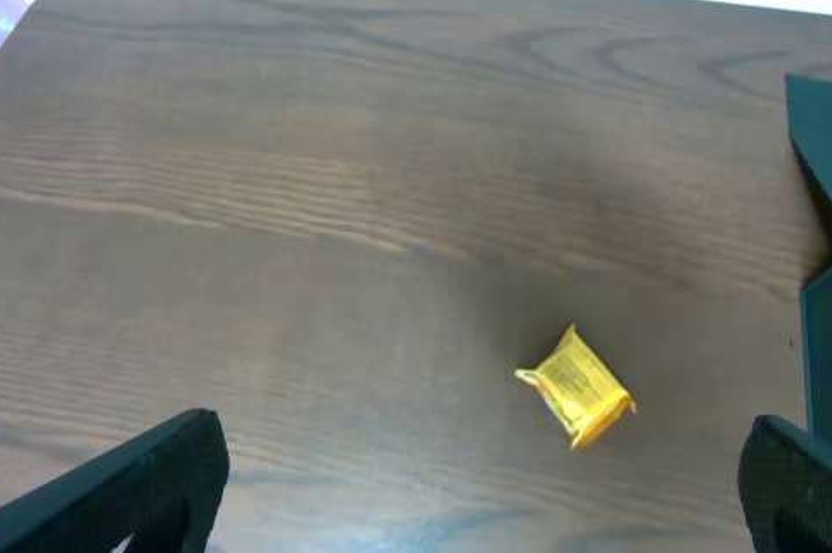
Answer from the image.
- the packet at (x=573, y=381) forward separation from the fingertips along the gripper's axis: 24.5 centimetres
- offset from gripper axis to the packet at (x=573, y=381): 6.7 centimetres right and 19.3 centimetres down
